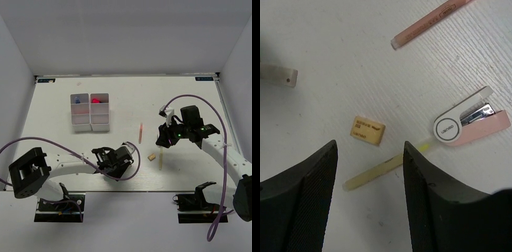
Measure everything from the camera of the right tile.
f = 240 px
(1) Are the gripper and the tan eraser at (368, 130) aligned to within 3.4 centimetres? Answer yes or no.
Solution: no
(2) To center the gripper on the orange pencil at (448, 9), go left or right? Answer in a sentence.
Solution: To line up with the orange pencil at (448, 9), the gripper must shift right.
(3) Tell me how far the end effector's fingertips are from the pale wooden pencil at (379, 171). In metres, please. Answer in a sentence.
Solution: From the end effector fingertips to the pale wooden pencil at (379, 171) it is 0.12 metres.
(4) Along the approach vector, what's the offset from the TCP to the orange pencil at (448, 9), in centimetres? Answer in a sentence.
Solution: In the gripper's forward direction, the gap from the tips to the orange pencil at (448, 9) measures 15 centimetres.
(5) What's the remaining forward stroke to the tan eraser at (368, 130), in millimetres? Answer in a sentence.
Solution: The axial distance from the jaws to the tan eraser at (368, 130) is 71 millimetres.
